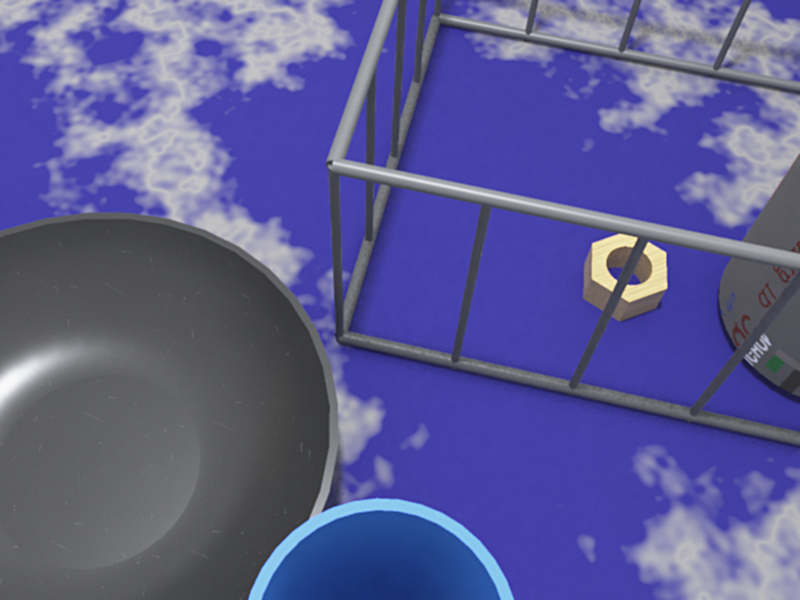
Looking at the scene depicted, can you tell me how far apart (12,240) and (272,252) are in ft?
0.353

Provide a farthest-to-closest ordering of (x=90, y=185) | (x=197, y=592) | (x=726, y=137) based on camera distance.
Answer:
1. (x=726, y=137)
2. (x=90, y=185)
3. (x=197, y=592)

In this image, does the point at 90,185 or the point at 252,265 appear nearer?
the point at 252,265

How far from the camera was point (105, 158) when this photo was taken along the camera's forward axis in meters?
0.426

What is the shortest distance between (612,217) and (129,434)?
204mm

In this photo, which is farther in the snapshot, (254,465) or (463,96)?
(463,96)

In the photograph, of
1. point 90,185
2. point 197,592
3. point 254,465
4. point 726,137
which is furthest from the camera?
point 726,137

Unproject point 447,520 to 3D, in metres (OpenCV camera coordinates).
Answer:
(0.012, 0.057, 0.230)

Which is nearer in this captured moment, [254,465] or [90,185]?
[254,465]

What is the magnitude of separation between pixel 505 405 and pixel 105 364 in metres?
0.165

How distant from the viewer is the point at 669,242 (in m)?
0.271

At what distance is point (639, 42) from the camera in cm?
48.1

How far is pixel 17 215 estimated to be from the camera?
0.407 m

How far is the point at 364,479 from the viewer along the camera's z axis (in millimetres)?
350

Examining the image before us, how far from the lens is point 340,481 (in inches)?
13.73

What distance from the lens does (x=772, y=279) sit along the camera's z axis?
343 mm

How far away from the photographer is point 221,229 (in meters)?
0.407

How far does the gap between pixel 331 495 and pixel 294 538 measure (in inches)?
4.75

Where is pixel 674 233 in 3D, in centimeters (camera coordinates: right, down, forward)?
(8.3, -2.0, 27.0)

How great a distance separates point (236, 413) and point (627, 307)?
0.555 ft

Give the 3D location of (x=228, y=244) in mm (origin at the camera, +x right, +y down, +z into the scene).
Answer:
(-68, -22, 354)

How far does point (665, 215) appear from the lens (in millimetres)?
422

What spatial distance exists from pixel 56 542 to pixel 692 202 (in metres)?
0.314
